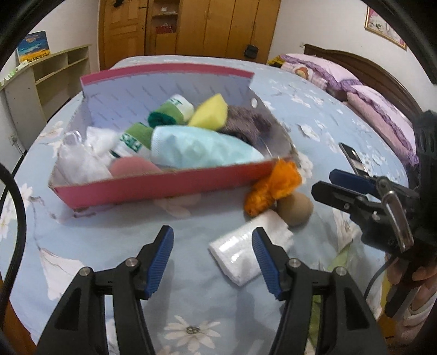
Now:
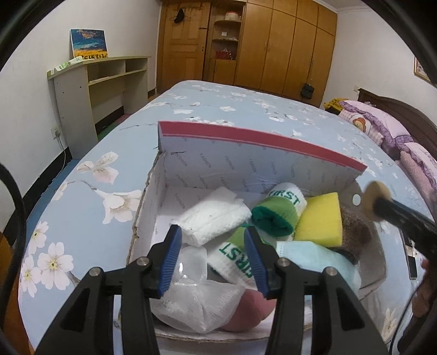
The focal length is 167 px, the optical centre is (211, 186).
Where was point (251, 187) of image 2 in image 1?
[152, 109]
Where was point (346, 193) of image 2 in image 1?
[246, 100]
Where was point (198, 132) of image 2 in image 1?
[103, 77]
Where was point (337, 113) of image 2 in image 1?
[279, 66]
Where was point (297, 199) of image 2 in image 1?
[178, 102]
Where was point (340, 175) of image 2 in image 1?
[228, 84]
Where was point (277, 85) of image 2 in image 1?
[219, 49]
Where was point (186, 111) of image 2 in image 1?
hidden
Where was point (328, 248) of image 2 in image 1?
[213, 130]
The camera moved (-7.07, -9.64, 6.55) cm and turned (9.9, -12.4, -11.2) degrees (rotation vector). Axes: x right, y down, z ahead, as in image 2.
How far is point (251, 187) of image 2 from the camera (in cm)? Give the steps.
In image 1: (152, 109)
Lens distortion: too large to triangulate
Estimated depth ≈ 21.2 cm
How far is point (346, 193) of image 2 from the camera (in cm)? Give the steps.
In image 1: (246, 100)
Lens distortion: too large to triangulate
Estimated depth ≈ 20.1 cm
